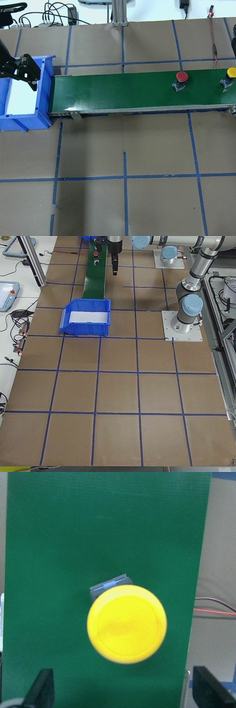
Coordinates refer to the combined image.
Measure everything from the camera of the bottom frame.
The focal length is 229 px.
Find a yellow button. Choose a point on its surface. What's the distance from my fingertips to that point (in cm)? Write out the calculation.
Where the fingertips would meet: at (121, 672), depth ≈ 16.0 cm
Yellow button: at (126, 624), depth ≈ 13.9 cm
Ahead = object depth - fingertip depth = 13.9 - 16.0 = -2.1 cm
Right of the fingertips ≈ 0.2 cm
Down from the fingertips ≈ -3.7 cm
Straight-line distance = sqrt(ahead^2 + right^2 + down^2) = sqrt((-2.1)^2 + 0.2^2 + (-3.7)^2) = 4.3 cm
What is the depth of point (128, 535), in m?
0.172
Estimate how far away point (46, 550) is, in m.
0.171
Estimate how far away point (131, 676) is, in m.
0.188
